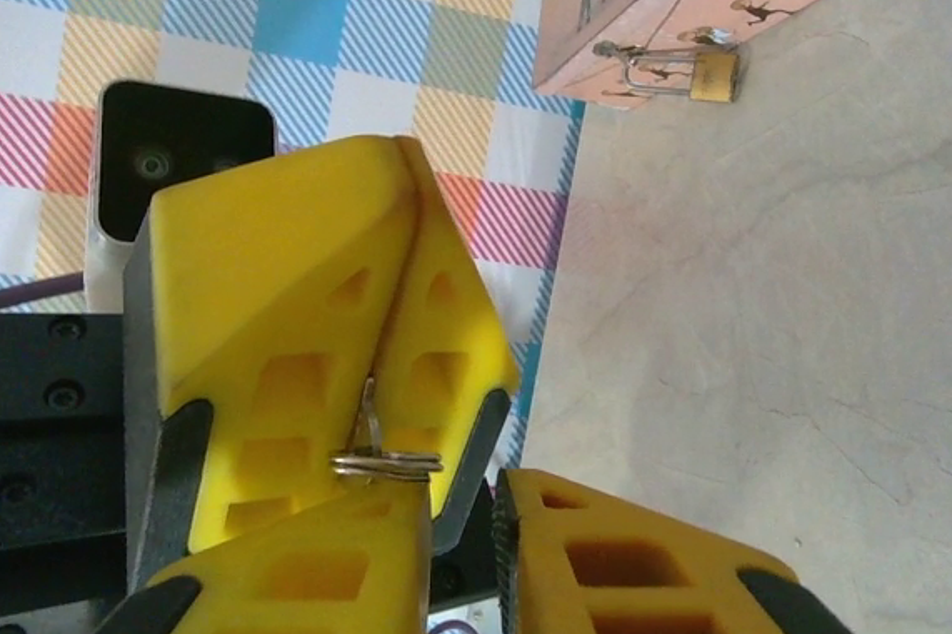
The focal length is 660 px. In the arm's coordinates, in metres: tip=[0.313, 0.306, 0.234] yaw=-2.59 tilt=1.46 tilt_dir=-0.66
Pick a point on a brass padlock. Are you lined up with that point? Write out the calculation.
Brass padlock: at (716, 67)
Where the gripper would land, going straight down: (464, 504)
Error right in the image ≈ -0.082 m (measured parallel to the ground, though from here the point appears right of the landing spot)
Error up in the image ≈ 0.327 m
Image right, in the arm's axes = (cos(yaw), sin(yaw)) = (cos(-2.59), sin(-2.59)) = (-0.852, -0.524)
Image up, in the arm's axes = (-sin(yaw), cos(yaw)) = (0.524, -0.852)
Move = error right × image right + error up × image up = -0.082 × (-0.852, -0.524) + 0.327 × (0.524, -0.852) = (0.241, -0.236) m
Goal = tip + move = (0.313, 0.306) + (0.241, -0.236) = (0.554, 0.070) m
Length of the move = √(0.241² + (-0.236)²) = 0.337 m
Lined up (within 0.02 m)? 0.337 ≥ 0.02, so no
